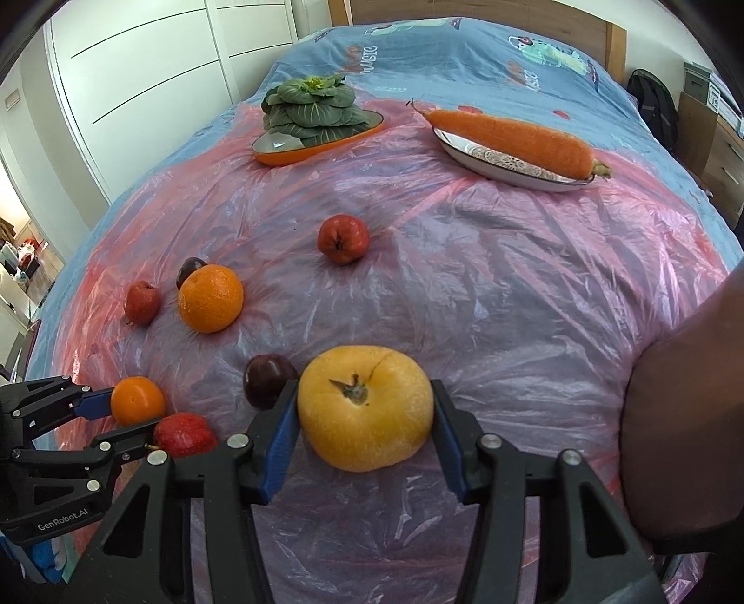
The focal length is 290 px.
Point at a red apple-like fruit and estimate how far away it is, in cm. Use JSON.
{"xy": [344, 235], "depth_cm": 16.6}
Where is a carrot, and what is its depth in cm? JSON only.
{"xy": [551, 149], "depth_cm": 20.1}
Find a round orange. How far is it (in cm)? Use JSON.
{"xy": [210, 298], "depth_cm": 15.3}
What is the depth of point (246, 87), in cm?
95.0
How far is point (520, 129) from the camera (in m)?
0.21
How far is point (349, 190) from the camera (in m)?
0.22
